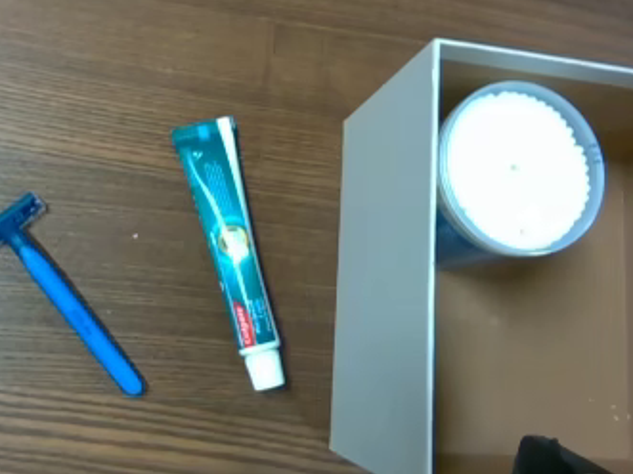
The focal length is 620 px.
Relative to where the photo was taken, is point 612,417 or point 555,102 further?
point 612,417

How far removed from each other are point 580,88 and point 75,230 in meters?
0.255

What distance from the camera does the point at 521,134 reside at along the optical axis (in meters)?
0.299

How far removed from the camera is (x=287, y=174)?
0.348 meters

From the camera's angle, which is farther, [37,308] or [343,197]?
[343,197]

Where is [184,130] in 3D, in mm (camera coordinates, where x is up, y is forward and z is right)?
(57, 327, -71)

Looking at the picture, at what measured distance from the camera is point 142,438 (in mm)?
302

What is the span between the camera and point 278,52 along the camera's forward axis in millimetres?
358

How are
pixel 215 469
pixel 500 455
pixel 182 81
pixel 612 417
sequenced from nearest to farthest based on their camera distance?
pixel 215 469 < pixel 182 81 < pixel 500 455 < pixel 612 417

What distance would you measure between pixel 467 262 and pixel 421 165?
0.390 feet

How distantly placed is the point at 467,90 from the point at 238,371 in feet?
0.584

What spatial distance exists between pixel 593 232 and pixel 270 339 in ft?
0.711

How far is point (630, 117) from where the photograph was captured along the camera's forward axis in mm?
350

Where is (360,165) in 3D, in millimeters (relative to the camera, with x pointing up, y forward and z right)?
(37, 334, 21)

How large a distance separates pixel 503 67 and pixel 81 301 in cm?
22.7

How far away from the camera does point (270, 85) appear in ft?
1.160

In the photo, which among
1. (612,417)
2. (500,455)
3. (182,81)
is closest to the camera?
(182,81)

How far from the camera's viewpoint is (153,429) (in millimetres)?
304

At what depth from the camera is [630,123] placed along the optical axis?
14.04 inches

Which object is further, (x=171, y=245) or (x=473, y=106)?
(x=171, y=245)

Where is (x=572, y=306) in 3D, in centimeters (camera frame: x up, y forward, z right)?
(-4.1, 39.0, 14.7)

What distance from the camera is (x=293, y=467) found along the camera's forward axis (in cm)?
32.4
